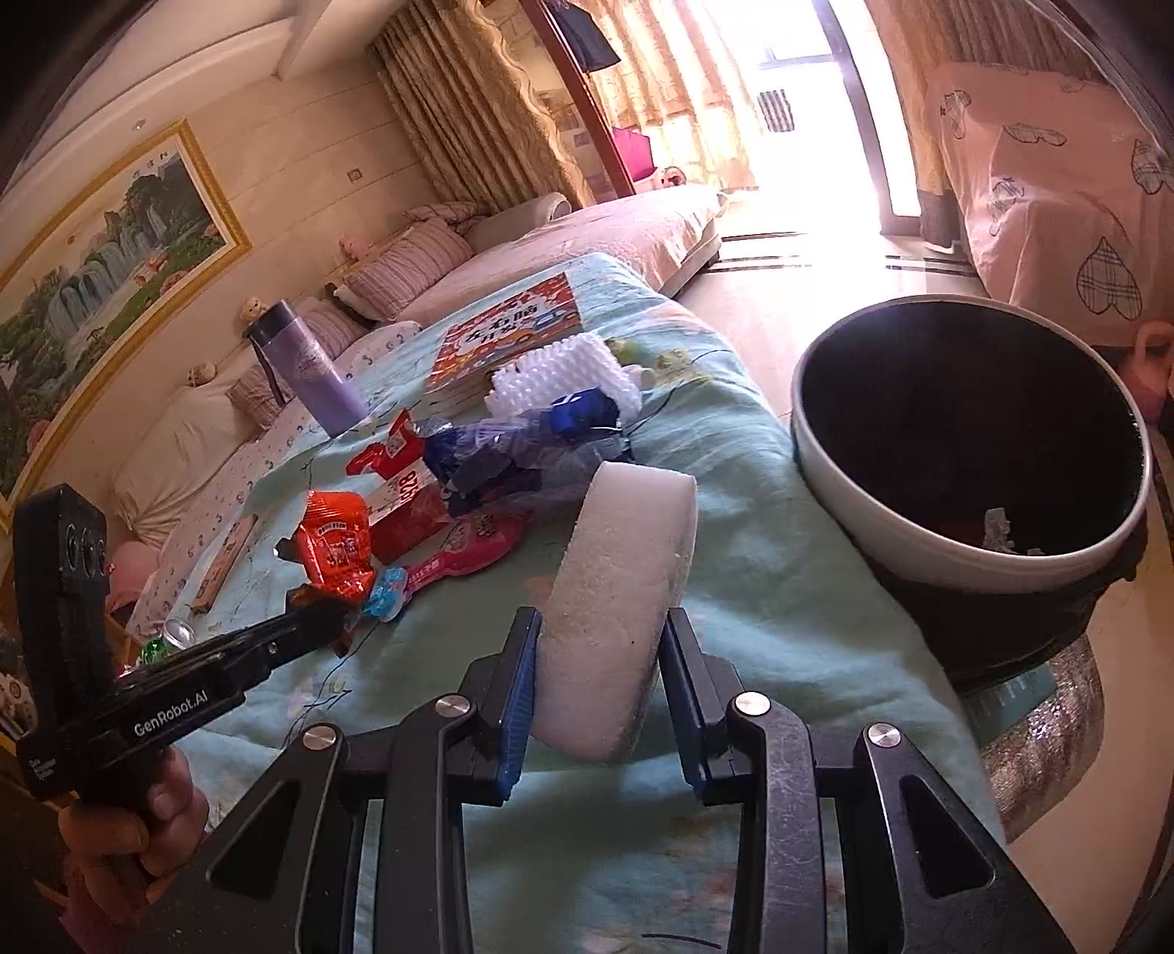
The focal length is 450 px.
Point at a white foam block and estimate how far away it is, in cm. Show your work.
Location: (629, 551)
Edge pixels: (552, 590), (662, 625)
Apparent size = √((662 − 552)² + (625 − 590)²) = 115 px
True size ≈ 2.8 cm
Depth = focal length × true size ÷ apparent size = 450 × 2.8 ÷ 115 = 11.0 cm
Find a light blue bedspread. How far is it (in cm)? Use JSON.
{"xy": [596, 859], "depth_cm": 11.5}
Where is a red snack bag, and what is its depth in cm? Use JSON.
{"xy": [332, 538], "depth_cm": 17.3}
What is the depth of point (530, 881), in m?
0.12
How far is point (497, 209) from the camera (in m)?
2.23
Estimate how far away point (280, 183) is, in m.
1.53
